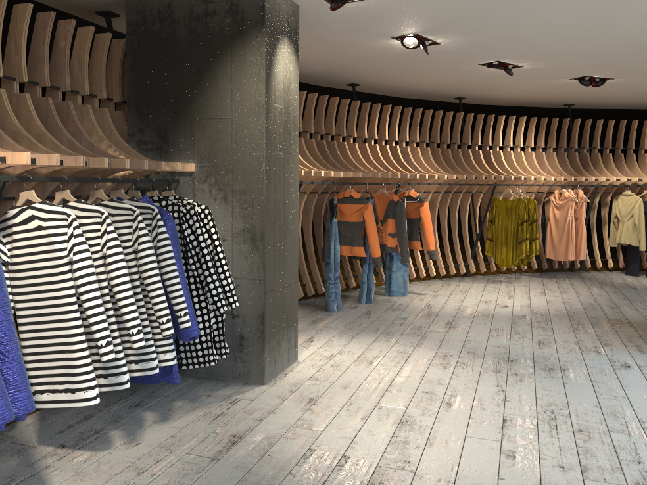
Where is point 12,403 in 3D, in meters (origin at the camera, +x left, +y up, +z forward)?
(1.28, -0.66, 2.42)

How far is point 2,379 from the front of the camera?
7.89 feet

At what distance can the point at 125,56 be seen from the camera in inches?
183

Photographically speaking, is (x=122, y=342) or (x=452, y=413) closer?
(x=122, y=342)

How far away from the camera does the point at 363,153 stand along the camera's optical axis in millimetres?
7808

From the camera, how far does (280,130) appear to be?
4.19m

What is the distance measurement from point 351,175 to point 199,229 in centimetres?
303

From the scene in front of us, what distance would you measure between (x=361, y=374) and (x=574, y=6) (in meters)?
3.22

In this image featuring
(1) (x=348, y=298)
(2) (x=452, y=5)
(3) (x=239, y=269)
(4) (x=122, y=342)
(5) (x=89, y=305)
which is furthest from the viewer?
(1) (x=348, y=298)

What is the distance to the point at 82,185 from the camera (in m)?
3.99

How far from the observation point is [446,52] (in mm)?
5936

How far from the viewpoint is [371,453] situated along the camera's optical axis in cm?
309

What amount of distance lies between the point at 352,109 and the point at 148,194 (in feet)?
14.2

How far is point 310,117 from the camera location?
23.2 feet

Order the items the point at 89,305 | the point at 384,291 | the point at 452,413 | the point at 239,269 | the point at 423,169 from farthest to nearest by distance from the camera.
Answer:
the point at 423,169 → the point at 384,291 → the point at 239,269 → the point at 452,413 → the point at 89,305

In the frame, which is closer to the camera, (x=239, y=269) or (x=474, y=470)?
(x=474, y=470)

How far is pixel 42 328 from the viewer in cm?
292

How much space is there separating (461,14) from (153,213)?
2932 mm

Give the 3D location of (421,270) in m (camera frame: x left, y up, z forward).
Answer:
(-1.42, -0.40, 8.43)

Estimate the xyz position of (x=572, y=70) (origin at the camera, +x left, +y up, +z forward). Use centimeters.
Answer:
(-294, 203, 682)

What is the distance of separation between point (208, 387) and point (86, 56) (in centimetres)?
248

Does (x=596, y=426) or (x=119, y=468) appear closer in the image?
(x=119, y=468)

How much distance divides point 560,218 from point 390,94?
3.18 metres
